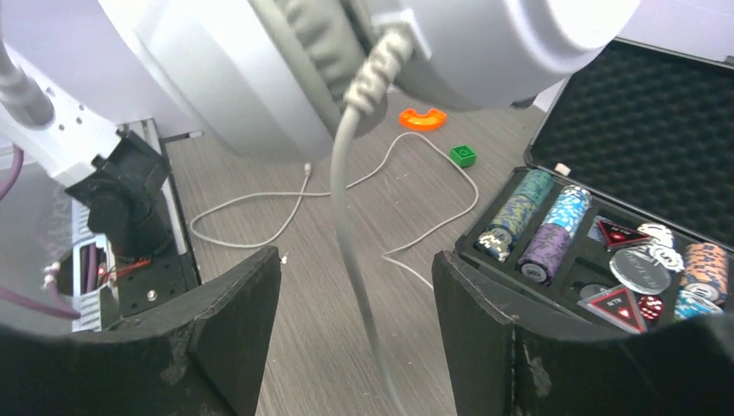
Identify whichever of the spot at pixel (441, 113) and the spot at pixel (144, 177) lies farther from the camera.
The spot at pixel (441, 113)

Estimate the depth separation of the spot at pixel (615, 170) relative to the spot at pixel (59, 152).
Roughly 7in

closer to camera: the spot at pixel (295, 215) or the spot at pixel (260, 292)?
The spot at pixel (260, 292)

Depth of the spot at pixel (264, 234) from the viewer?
Roughly 20in

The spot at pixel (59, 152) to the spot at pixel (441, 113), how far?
Roughly 23in

